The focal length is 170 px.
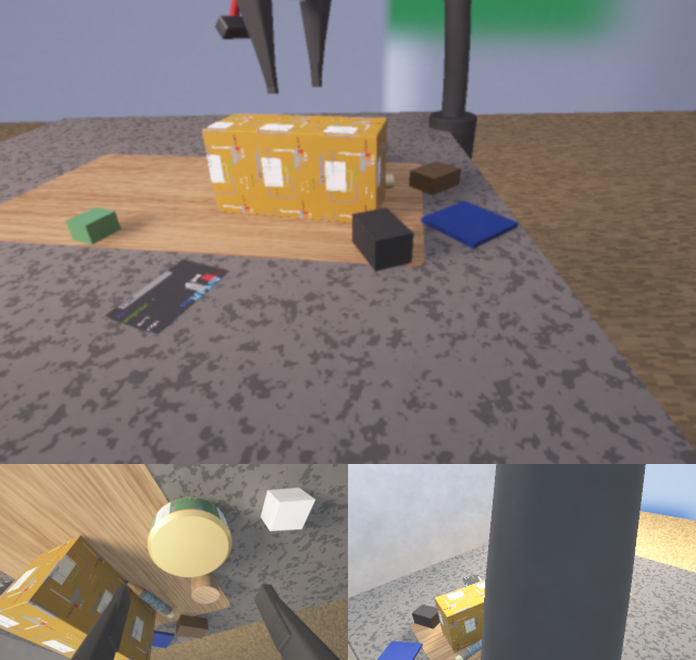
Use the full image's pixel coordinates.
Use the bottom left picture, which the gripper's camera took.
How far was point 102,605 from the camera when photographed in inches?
8.04

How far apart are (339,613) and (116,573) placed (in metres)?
2.60

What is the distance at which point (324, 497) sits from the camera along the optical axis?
0.546 ft

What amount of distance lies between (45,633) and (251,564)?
0.25 m

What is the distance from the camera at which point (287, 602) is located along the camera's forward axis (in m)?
0.28

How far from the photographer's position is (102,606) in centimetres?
20.4

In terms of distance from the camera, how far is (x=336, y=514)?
0.583 feet

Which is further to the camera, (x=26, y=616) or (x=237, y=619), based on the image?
(x=237, y=619)

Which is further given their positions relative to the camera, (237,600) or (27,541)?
(237,600)

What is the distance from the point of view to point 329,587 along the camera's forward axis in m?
0.25

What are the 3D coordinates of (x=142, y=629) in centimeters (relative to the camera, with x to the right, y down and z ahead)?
(-4.8, 10.3, 26.2)

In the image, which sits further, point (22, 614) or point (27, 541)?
point (27, 541)

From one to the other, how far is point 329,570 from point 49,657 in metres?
0.79

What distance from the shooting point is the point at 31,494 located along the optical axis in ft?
0.58

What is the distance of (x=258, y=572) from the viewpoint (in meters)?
0.24

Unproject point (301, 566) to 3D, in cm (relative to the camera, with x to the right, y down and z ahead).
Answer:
(17.0, 0.6, 22.8)

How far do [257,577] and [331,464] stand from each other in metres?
0.14
